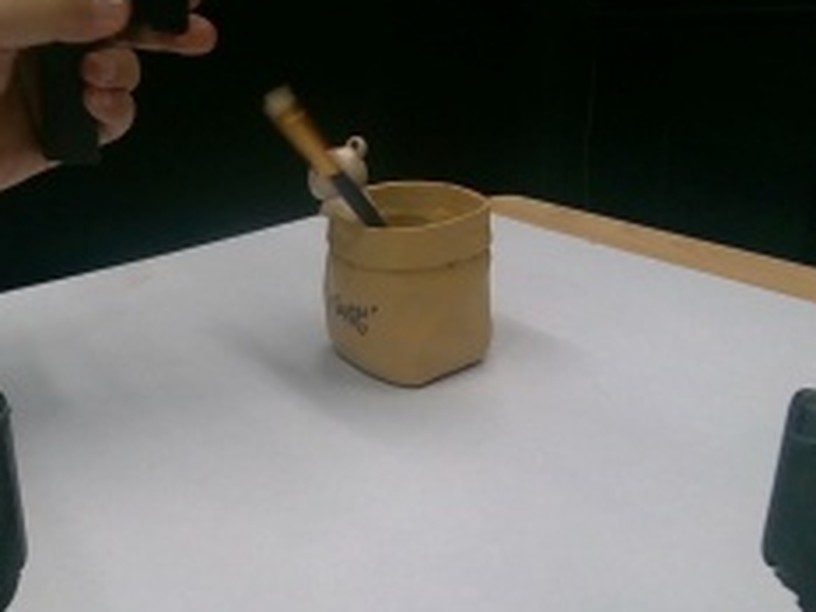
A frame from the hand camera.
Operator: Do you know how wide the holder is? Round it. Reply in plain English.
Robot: For the holder, the width is 3 inches.
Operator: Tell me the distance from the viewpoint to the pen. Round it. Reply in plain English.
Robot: Measured from the camera, the pen is 13 inches away.
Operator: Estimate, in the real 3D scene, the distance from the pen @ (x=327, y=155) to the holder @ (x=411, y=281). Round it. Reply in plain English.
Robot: The pen and the holder are 3 inches apart.
